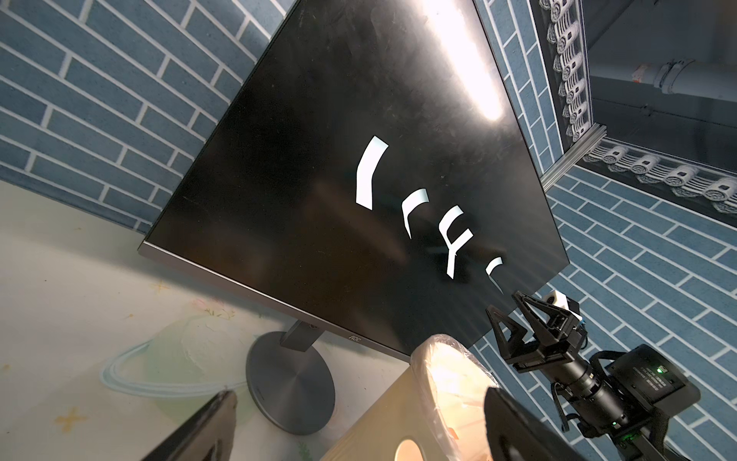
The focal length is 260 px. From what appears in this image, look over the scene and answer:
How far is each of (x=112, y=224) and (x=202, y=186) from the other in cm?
39.2

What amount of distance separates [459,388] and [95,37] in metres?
0.672

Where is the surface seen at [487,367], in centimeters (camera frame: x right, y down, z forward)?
(38.5, 34.4, 78.0)

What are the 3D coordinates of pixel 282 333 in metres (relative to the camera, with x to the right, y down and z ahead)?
(-0.166, 0.175, 0.551)

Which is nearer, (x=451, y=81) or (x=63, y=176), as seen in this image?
(x=451, y=81)

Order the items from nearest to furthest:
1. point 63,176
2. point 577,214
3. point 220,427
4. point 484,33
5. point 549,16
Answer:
point 220,427 → point 484,33 → point 63,176 → point 549,16 → point 577,214

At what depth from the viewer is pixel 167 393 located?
34.6cm

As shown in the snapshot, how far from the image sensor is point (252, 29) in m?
0.412

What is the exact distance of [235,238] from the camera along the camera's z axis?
0.270m

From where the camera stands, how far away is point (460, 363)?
0.319 metres

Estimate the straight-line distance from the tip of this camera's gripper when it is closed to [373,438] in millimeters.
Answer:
193

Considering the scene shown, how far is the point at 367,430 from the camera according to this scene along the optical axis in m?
0.260

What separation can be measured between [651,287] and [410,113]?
2.507 feet

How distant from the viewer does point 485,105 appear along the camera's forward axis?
0.278m

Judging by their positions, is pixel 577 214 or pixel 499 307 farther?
pixel 577 214

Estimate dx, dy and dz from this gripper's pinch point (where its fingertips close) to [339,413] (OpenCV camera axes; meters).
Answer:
(-0.042, 0.267, 0.427)

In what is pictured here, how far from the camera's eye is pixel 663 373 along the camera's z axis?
1.019 ft

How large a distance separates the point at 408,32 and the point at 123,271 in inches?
20.50

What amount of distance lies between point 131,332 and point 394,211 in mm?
405

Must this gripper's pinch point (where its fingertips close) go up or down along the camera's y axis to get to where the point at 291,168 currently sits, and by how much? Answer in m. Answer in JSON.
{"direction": "up", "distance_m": 0.120}

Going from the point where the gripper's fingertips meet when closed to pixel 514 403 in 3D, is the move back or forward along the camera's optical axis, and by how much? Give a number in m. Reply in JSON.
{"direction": "back", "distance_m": 0.021}

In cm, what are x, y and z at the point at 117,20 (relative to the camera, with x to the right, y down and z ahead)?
(-33.7, -29.5, 35.9)

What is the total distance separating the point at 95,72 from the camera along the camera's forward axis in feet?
1.250

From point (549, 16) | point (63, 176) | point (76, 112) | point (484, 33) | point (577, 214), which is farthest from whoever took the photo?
point (577, 214)

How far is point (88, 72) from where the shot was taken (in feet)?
1.240

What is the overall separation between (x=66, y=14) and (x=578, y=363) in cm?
80.5

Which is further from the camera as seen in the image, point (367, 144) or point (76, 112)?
point (76, 112)
